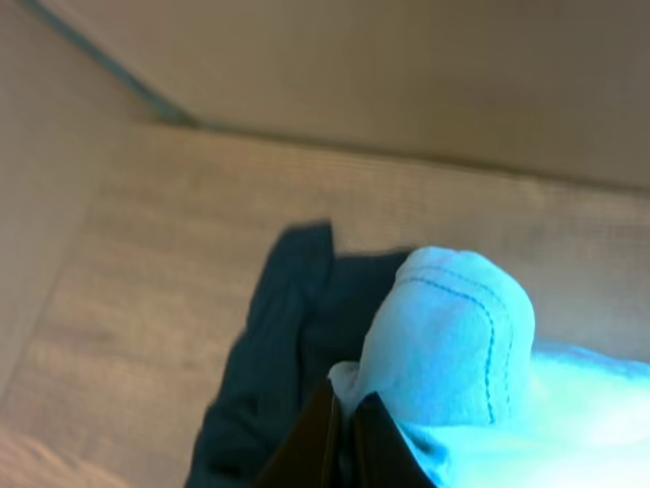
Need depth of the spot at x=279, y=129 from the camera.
49.2 cm
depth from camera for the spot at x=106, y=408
45.3 cm
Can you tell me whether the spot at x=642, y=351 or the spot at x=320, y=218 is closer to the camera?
the spot at x=642, y=351
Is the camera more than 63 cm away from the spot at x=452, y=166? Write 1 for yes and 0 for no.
0
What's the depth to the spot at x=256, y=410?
38.0 cm
